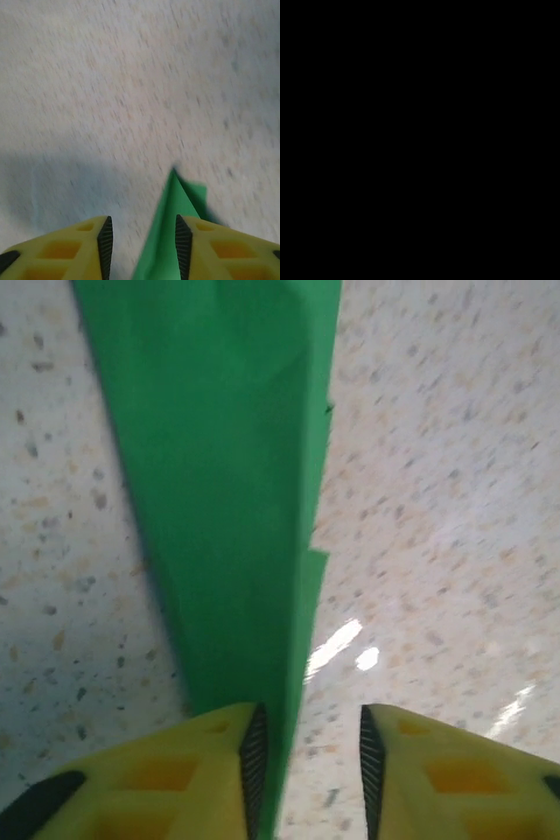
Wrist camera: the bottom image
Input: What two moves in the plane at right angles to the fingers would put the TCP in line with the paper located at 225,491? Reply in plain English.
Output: That's 0.8 in to the left and 1.5 in up.
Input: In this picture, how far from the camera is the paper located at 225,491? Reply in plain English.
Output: Approximately 4.2 in.
